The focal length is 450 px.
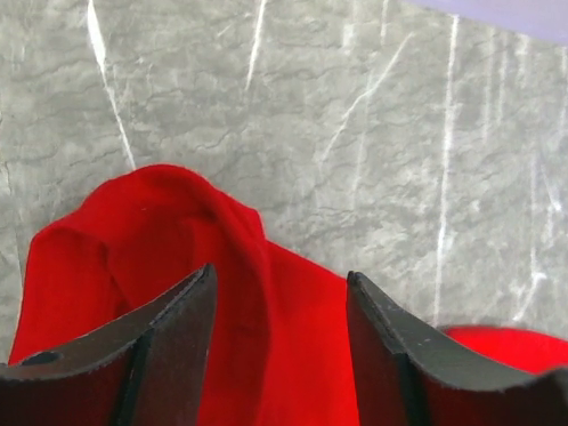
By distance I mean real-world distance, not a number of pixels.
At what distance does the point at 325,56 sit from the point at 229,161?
84 mm

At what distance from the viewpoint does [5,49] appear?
6.27 inches

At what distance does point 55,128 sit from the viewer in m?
0.166

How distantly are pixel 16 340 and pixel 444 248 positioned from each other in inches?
9.31

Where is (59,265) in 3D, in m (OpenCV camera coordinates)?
(-0.079, 0.019, 0.159)

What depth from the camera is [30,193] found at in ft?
0.526

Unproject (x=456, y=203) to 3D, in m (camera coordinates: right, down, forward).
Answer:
(0.115, -0.006, 0.294)

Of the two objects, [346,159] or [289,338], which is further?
[346,159]

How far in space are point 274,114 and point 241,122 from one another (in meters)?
0.019

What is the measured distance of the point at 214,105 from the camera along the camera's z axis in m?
0.202

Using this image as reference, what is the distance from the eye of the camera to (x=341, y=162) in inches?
9.50

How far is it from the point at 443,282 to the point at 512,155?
127 mm

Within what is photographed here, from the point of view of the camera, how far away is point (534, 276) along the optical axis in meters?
0.344

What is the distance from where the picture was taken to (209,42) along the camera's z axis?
7.99 inches

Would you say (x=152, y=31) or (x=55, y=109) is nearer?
(x=55, y=109)

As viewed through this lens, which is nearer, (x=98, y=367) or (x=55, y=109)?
(x=98, y=367)

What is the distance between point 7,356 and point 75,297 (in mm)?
29

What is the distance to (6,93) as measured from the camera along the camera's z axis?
15.9 centimetres

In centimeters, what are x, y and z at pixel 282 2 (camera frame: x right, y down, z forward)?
(-0.1, -10.5, 22.6)

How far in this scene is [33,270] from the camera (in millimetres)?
155

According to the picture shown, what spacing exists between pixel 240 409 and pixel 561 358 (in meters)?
0.303

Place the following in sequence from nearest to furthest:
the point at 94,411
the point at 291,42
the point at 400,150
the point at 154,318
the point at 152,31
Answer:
1. the point at 94,411
2. the point at 154,318
3. the point at 152,31
4. the point at 291,42
5. the point at 400,150

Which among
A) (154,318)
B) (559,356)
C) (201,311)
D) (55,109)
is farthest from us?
(559,356)
